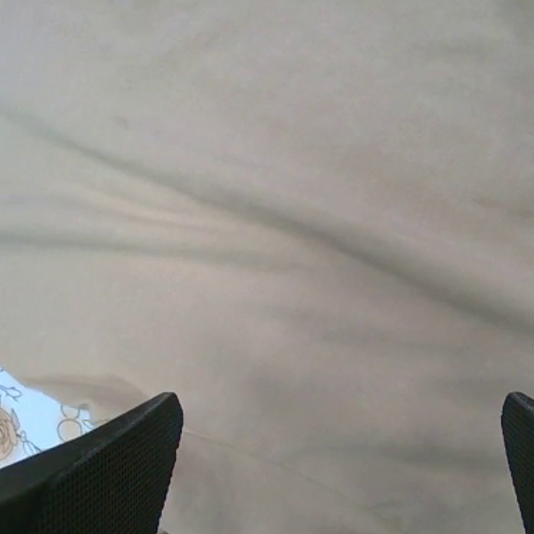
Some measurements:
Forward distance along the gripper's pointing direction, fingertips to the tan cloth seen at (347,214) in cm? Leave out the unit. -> 8.6
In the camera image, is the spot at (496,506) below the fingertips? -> yes
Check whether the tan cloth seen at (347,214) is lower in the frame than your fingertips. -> no
